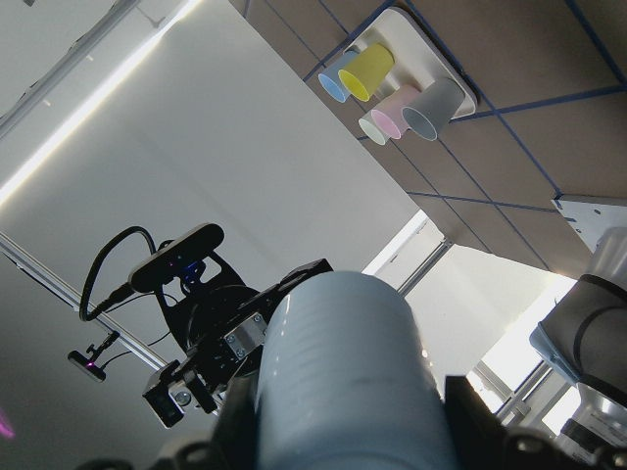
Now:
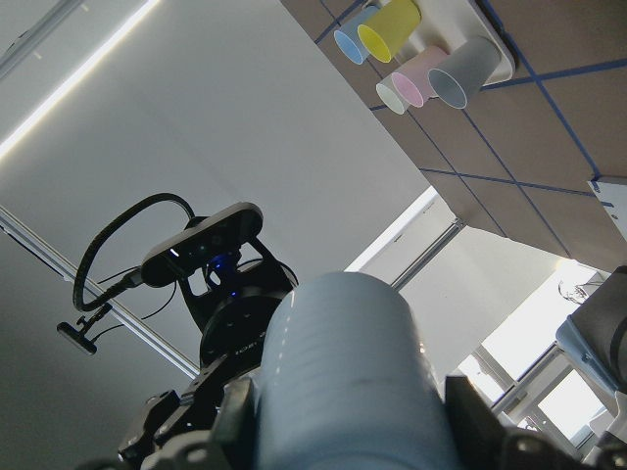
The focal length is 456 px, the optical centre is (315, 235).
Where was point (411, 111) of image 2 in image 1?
[394, 141]
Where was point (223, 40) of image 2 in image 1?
[218, 78]
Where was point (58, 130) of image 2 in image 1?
[62, 168]
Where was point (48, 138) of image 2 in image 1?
[52, 176]
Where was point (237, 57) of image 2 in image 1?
[231, 93]
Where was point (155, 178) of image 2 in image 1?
[156, 210]
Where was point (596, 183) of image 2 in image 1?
[558, 201]
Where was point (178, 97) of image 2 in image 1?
[177, 132]
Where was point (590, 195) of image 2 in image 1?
[555, 212]
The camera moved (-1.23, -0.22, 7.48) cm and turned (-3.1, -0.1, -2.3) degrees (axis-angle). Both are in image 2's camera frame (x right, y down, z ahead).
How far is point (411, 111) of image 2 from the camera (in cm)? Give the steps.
Same point in image 1: (394, 141)
Lens distortion: small
Corrected for the turn = (394, 141) rotated by (3.1, 0.1, 2.3) degrees = (400, 118)
Disparity in x = 400 − 411 = -11 px
Pixels from centre = 400 − 315 = 85 px
Depth = (focal length × move right − pixels from centre × move ahead) ÷ disparity = (456 × (-1.23) − 85 × 7.48) ÷ (-11) = (-560.88 − 635.8) ÷ (-11) = -1196.68 ÷ (-11) = 108.8 cm
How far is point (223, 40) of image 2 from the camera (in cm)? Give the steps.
Same point in image 1: (218, 78)
Lens distortion: small
Corrected for the turn = (218, 78) rotated by (3.1, 0.1, 2.3) degrees = (224, 46)
Disparity in y = 46 − 40 = 6 px, too small to triangulate
Depth by eye ≈ 217.0 cm
